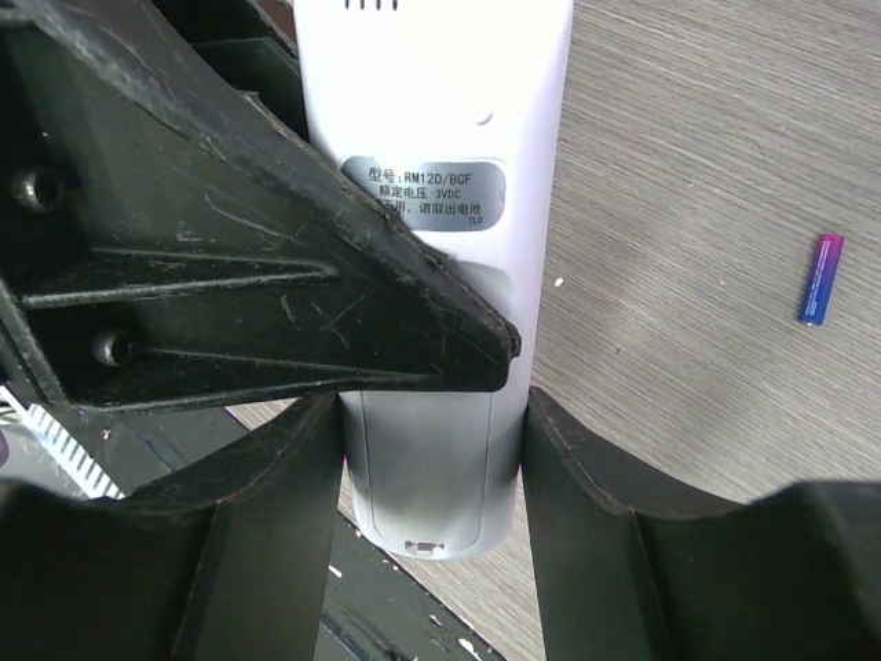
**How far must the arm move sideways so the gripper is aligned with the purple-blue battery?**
Right 18.1 centimetres

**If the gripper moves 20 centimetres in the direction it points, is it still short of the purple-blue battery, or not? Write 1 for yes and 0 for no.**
0

